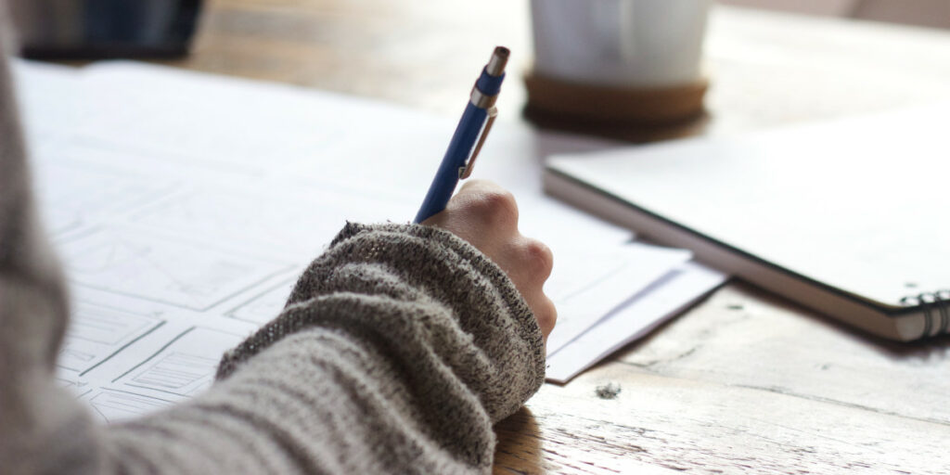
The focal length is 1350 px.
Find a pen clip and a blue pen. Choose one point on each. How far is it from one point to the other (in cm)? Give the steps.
Pen clip: at (478, 146), depth ≈ 59.8 cm
Blue pen: at (467, 135), depth ≈ 59.2 cm
Difference across the image ≈ 0.6 cm
Depth difference = 59.8 − 59.2 = 0.6 cm
Straight-line distance = √(difference across the image² + depth difference²) = √(0.6² + 0.6²) = 0.8 cm
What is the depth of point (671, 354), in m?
0.625
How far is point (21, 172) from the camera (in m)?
0.401
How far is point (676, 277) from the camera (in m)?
0.699
